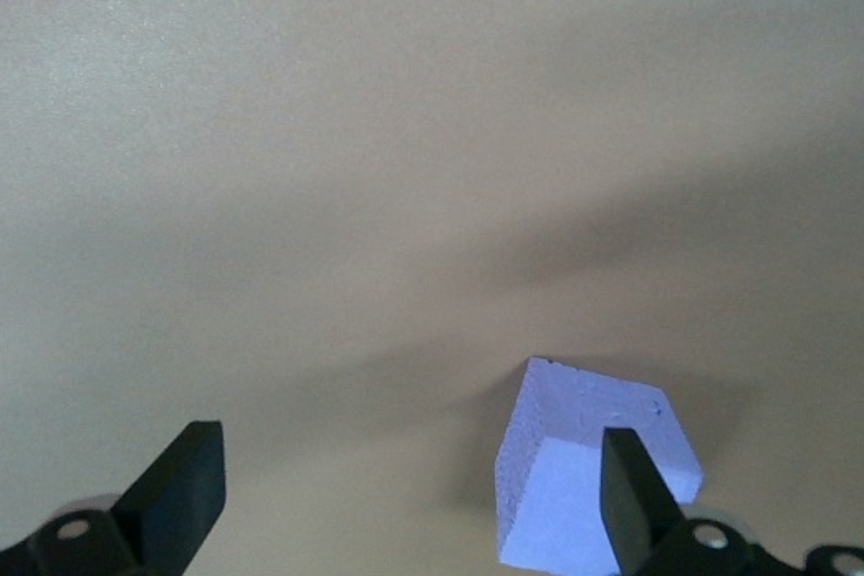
Q: Determine the left-right offset of the soft-edged purple foam cube @ (550, 525) from the fingertips.
A: 4.6 centimeters right
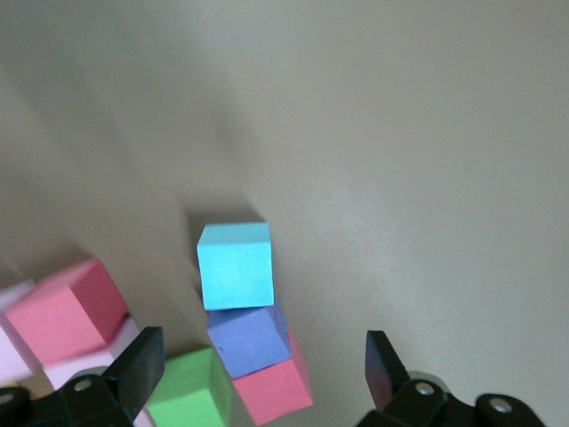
Q: Determine the left-right offset of the pink cube @ (19, 362) from the fingertips.
A: 21.9 centimeters left
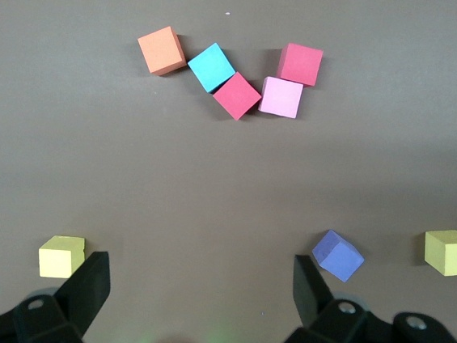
Q: Determine the left-right offset of the pale purple foam cube @ (281, 94) from the fingertips.
A: 11.1 centimeters right
